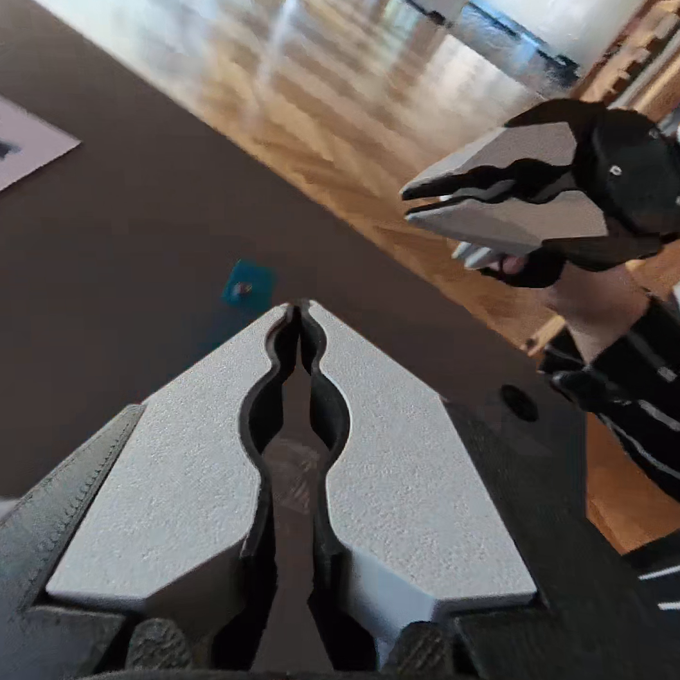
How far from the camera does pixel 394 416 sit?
9.3cm

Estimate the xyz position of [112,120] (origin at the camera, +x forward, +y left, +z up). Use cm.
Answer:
(40.4, 18.5, 17.2)

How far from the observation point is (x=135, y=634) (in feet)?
0.19

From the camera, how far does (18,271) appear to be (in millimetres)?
261

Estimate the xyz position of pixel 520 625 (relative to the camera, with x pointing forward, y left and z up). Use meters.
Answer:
(0.062, -0.021, -0.034)

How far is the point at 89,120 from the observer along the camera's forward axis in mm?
389

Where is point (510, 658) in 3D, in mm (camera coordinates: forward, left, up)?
(58, -18, -36)

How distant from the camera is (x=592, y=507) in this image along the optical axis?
85.79 inches

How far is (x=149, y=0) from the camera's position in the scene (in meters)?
3.62

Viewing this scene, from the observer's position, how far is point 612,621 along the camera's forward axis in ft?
0.21

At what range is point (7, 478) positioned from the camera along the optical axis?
19.2 centimetres

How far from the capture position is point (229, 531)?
71 mm
